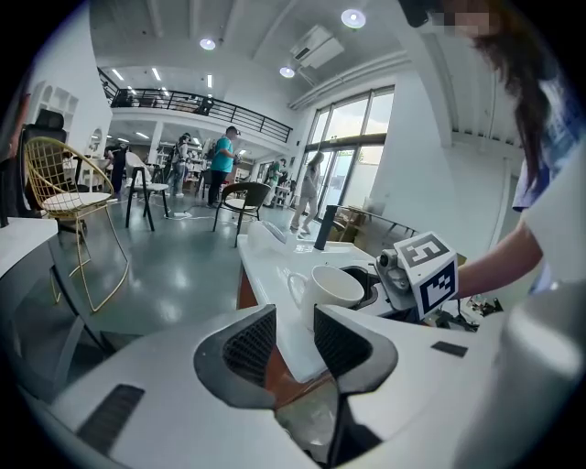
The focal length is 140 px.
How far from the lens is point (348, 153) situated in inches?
134.50

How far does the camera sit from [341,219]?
2.45 meters

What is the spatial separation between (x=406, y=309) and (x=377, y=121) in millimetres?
4393

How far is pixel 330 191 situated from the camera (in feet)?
12.99

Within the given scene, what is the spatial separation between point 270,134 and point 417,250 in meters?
6.75

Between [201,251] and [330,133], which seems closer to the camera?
[201,251]

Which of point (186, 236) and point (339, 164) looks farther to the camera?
point (339, 164)

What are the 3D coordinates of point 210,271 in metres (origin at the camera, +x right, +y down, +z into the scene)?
(-0.657, 0.261, 0.955)

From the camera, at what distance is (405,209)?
80.20 inches

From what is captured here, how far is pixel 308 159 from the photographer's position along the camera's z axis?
4867mm

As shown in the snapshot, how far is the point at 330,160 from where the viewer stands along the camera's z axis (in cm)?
388.8

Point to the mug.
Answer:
(325, 290)

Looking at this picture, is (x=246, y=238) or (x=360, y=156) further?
(x=360, y=156)

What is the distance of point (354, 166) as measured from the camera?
10.670 ft

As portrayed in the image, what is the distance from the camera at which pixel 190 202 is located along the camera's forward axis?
2.41 meters

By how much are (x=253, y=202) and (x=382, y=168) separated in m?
2.62

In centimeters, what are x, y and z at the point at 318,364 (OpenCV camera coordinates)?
(3.2, 17.7, 15.3)

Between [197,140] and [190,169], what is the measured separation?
1.76 metres
